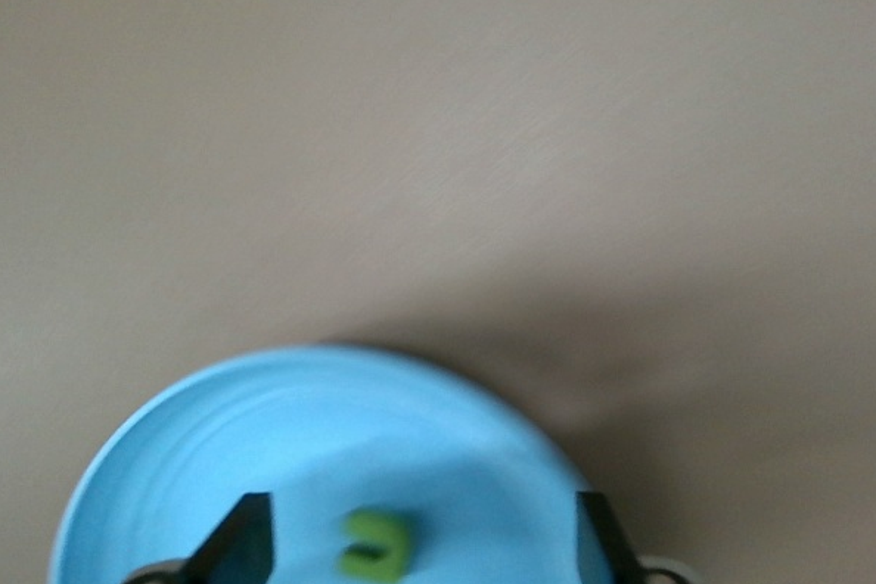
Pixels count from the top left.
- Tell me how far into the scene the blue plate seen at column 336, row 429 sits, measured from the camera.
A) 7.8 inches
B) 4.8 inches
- A)
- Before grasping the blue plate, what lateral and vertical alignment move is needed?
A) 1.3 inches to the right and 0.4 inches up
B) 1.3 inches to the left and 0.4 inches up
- B)
